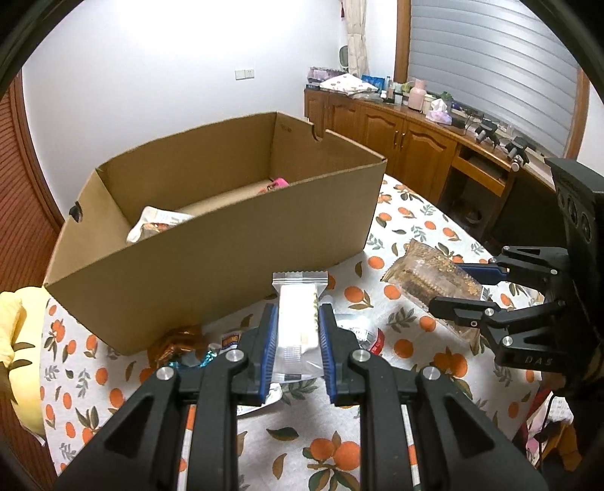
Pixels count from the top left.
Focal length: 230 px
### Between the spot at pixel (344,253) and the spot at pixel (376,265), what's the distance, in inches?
1.8 inches

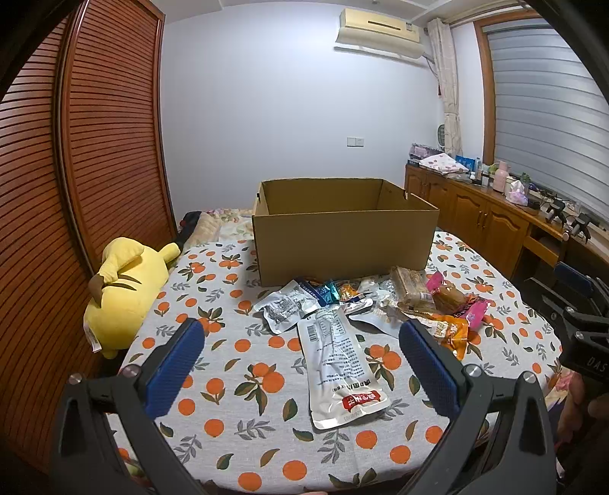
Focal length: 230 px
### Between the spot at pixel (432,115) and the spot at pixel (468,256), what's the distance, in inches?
92.9 inches

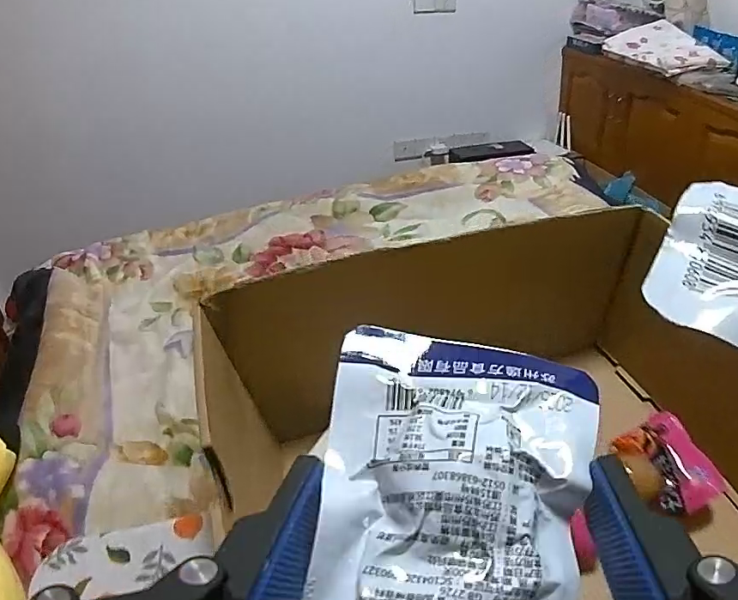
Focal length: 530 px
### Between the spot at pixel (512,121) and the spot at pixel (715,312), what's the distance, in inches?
88.3 inches

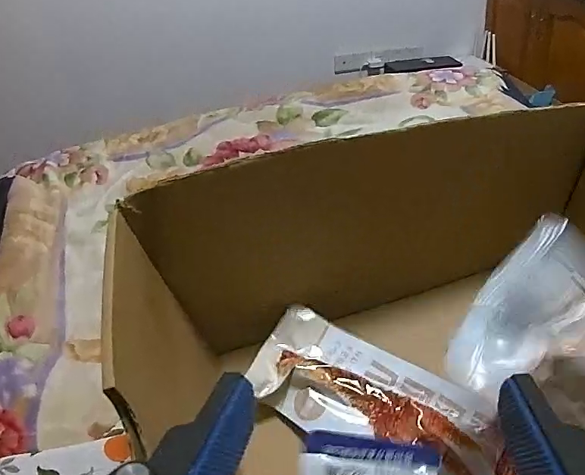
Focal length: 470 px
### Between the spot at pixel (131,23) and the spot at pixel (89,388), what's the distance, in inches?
59.9 inches

